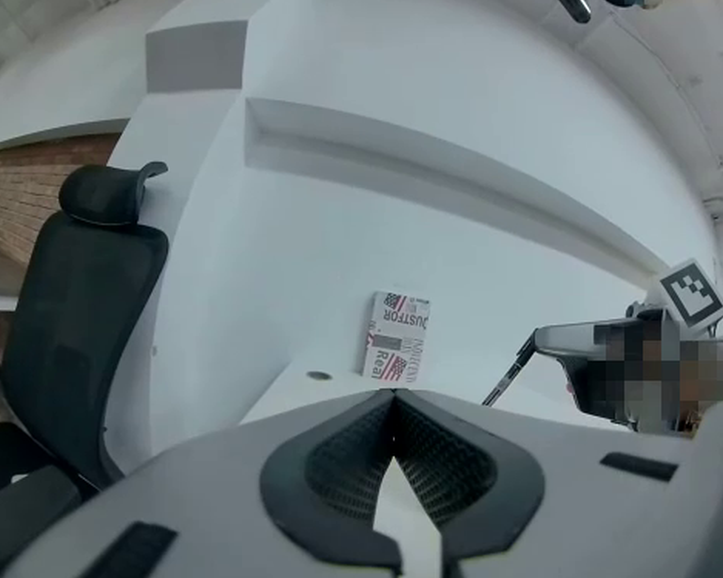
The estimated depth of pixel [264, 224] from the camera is 27.2 inches.
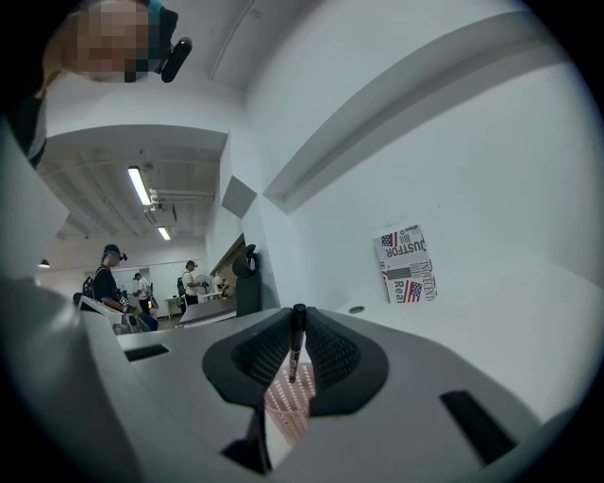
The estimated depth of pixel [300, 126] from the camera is 22.3 inches.
